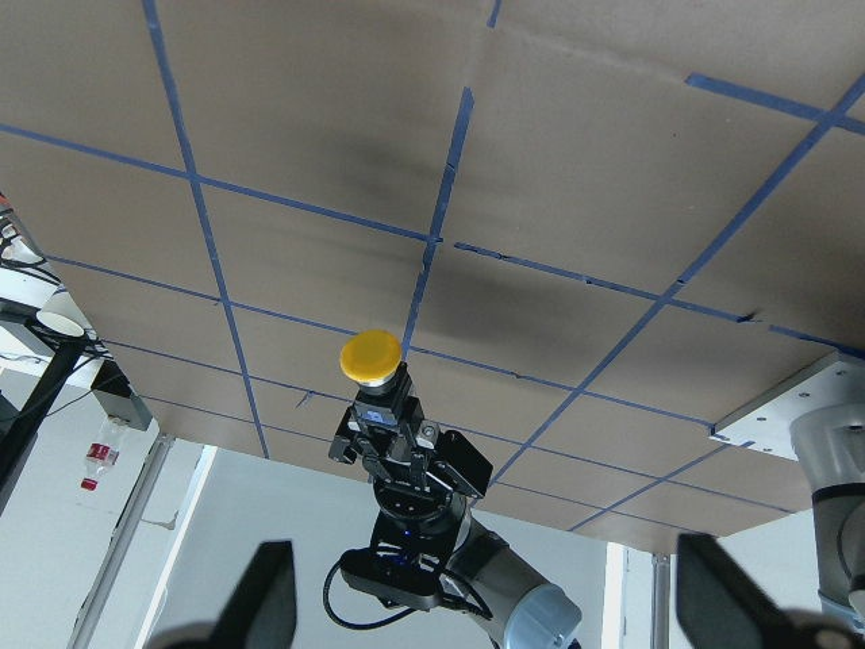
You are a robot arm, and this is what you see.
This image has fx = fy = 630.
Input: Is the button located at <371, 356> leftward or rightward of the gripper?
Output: My answer: left.
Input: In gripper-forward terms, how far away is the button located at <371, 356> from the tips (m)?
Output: That'd be 0.26 meters.
